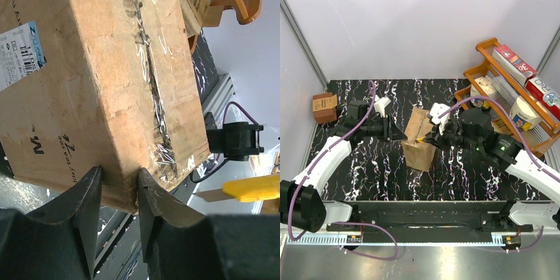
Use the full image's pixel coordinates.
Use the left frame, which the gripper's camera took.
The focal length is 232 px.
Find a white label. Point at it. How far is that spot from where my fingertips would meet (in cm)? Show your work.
Where the fingertips would meet: at (118, 172), depth: about 14.9 cm
White label: at (11, 54), depth: about 16.8 cm
Forward = object depth - fingertip depth = 16.8 - 14.9 = 1.9 cm
Right of the fingertips: about -7.9 cm
Down from the fingertips: about -8.4 cm
Total distance = sqrt(forward^2 + right^2 + down^2) = sqrt(1.9^2 + (-7.9)^2 + (-8.4)^2) = 11.7 cm
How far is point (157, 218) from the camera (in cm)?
7.0
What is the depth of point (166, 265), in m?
0.063
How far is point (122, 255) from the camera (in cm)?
42.2
